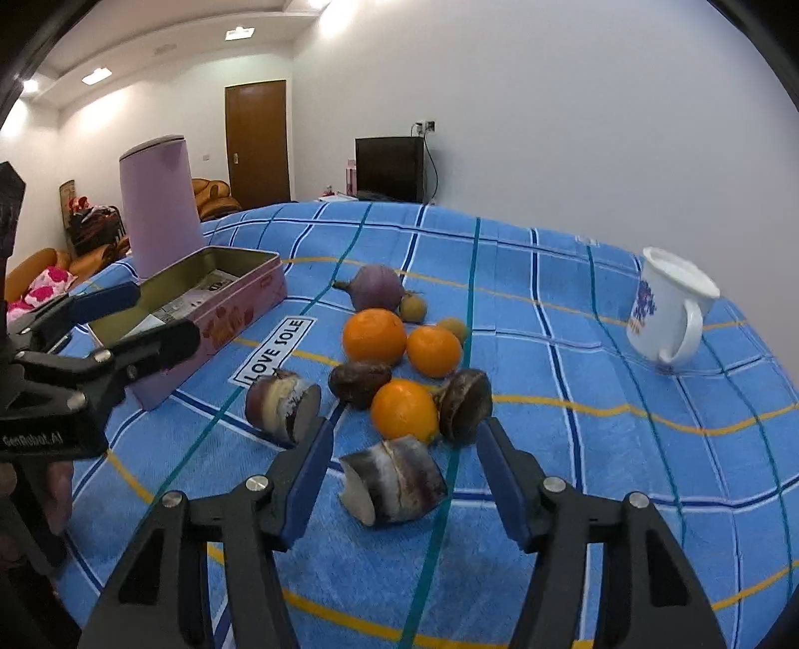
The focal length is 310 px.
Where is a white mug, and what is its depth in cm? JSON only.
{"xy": [664, 339], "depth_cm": 21.7}
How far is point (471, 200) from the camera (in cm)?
150.7
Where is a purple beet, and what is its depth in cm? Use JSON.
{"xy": [375, 287], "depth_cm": 25.7}
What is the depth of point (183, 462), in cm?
14.5
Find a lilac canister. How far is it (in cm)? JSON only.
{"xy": [159, 208], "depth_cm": 30.9}
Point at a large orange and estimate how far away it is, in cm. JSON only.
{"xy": [373, 334], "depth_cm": 21.2}
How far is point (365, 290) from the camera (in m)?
0.258
